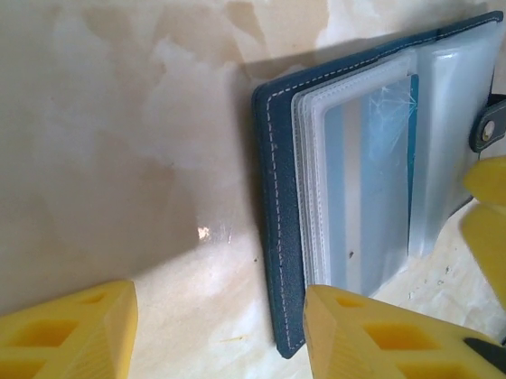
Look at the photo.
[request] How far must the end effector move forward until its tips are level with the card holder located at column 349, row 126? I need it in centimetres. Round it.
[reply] 4
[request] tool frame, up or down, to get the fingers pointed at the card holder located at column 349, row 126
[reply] up
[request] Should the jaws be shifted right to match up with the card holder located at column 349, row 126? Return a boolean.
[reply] true
